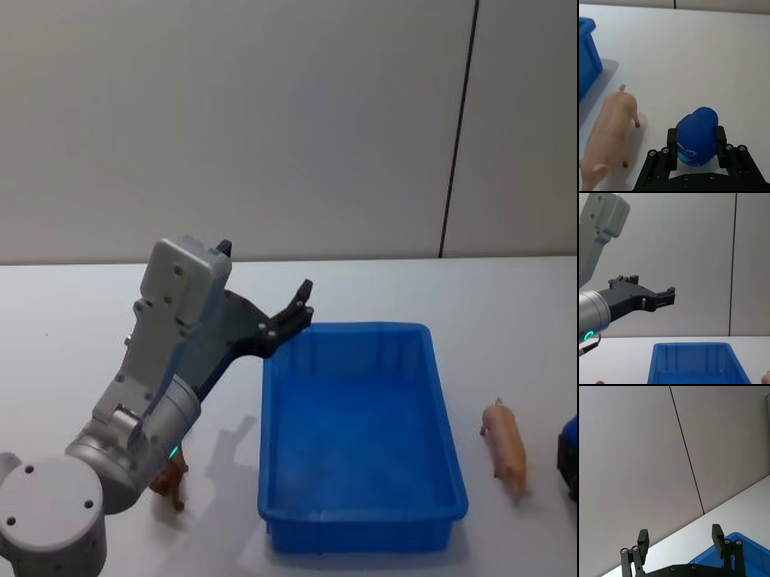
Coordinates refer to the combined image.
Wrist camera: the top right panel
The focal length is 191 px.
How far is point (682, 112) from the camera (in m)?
0.225
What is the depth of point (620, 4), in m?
0.445
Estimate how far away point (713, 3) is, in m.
0.426
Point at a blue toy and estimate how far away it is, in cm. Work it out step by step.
Position in the image: (697, 123)
Edge pixels: (676, 136), (715, 136)
Apparent span = 715 - 676 = 39 px
True span ≈ 3.3 cm
Depth = focal length × true span / apparent span = 191 × 3.3 / 39 = 16.2 cm
